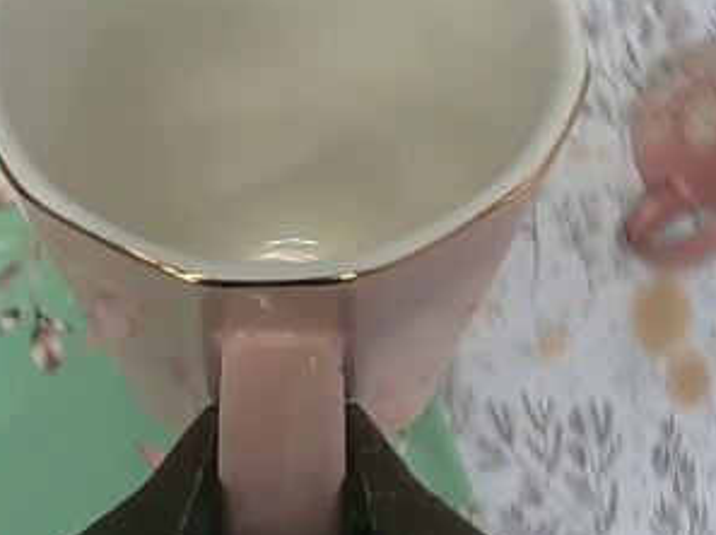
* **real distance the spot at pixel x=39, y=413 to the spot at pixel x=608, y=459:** 11.2 in
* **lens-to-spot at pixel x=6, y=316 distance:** 14.2 in
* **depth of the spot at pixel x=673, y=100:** 18.0 in
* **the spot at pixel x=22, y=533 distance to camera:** 14.4 in
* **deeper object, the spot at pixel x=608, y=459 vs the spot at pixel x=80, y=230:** the spot at pixel x=608, y=459
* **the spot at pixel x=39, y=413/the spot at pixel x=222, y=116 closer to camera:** the spot at pixel x=222, y=116
